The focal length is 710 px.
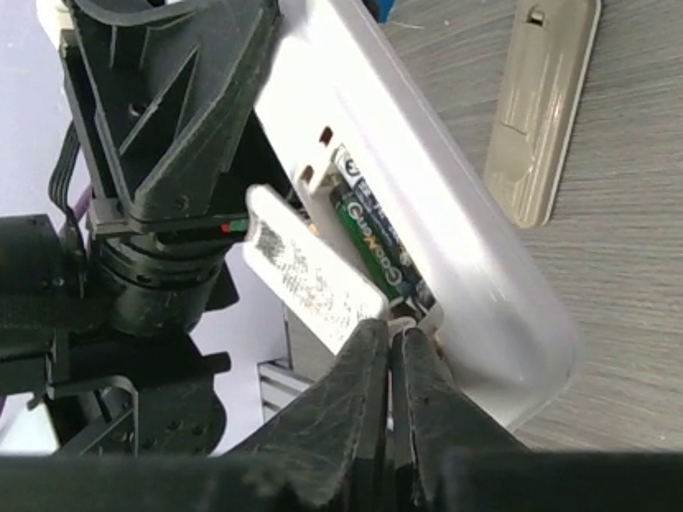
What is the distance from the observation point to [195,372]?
34.1 centimetres

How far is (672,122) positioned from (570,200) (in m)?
0.076

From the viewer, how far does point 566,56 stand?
1.158 ft

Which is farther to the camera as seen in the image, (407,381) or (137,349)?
(137,349)

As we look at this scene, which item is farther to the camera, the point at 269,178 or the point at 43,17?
the point at 43,17

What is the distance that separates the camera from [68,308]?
0.296 meters

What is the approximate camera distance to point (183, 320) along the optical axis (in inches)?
12.71

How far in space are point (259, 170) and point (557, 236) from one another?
0.719 ft

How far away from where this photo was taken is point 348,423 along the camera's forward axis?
9.2 centimetres

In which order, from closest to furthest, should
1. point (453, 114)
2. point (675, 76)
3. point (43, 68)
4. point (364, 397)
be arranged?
point (364, 397), point (675, 76), point (453, 114), point (43, 68)

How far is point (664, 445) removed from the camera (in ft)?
1.158

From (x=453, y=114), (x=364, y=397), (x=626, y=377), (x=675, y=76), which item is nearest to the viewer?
(x=364, y=397)

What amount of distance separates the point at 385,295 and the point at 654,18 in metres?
0.248

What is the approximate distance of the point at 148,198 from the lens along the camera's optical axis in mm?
208

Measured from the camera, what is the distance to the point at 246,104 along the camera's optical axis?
0.191m

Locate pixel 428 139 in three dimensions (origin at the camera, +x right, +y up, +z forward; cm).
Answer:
(1.9, 2.5, 15.2)

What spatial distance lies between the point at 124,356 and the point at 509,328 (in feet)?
0.758

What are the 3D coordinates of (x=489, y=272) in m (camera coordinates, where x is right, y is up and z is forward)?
(0.029, -0.003, 0.138)

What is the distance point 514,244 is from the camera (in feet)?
0.465

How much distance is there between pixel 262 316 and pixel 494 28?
0.468 metres

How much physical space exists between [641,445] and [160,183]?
0.291 m

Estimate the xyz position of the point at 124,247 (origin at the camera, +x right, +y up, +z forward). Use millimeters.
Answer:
(-81, 3, 276)

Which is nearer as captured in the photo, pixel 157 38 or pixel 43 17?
pixel 157 38
